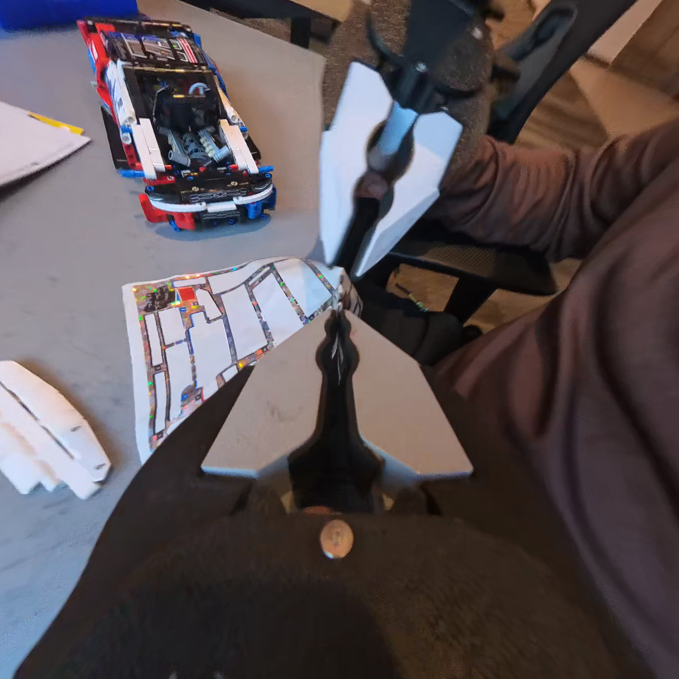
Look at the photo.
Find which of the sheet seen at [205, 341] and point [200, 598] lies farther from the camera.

the sheet seen at [205, 341]

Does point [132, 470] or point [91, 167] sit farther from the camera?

point [91, 167]

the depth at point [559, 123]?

267.8 cm

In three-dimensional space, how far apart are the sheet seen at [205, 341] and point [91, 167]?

21.9 cm

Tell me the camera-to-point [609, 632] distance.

4.3 cm

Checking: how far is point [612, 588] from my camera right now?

14.3 cm

